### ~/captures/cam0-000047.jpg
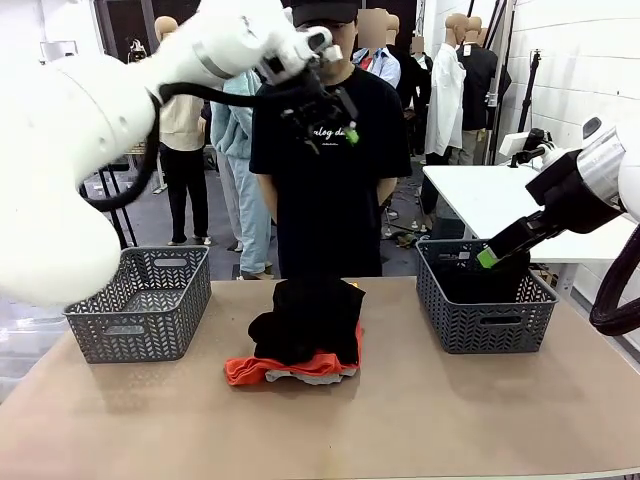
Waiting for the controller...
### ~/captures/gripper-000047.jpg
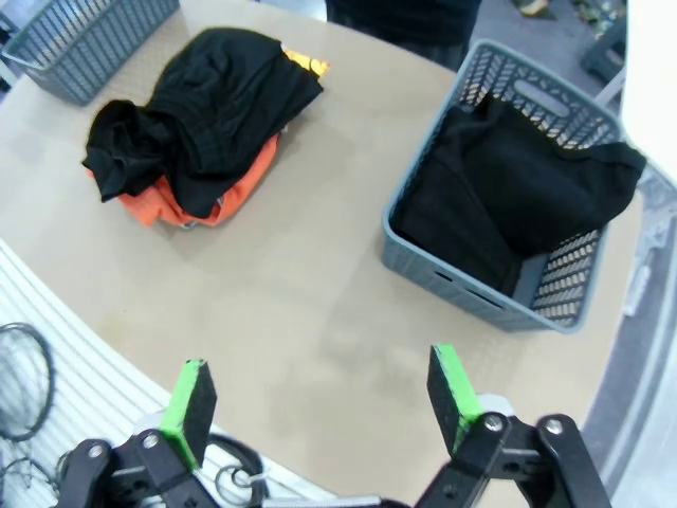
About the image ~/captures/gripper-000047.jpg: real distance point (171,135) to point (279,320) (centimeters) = 25.2
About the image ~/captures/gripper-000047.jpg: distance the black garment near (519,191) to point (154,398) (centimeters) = 59.0
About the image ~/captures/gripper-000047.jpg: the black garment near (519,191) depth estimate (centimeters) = 35.6
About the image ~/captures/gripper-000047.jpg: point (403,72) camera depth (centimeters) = 53.3
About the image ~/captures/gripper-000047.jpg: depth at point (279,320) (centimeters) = 44.3
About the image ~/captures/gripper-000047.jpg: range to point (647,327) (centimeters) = 131.5
